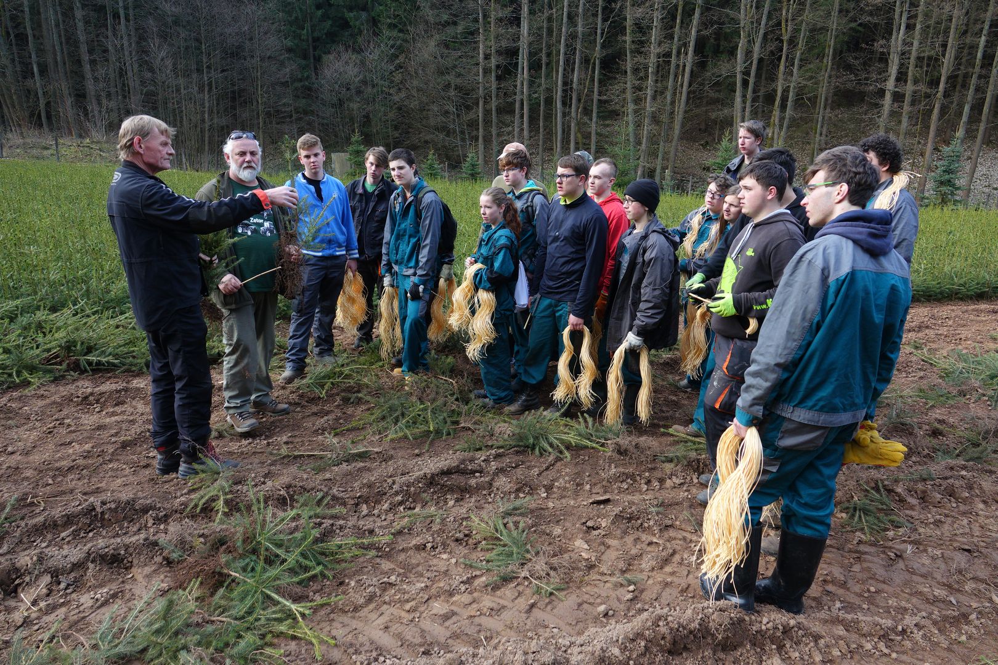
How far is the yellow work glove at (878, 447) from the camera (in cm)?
278.3
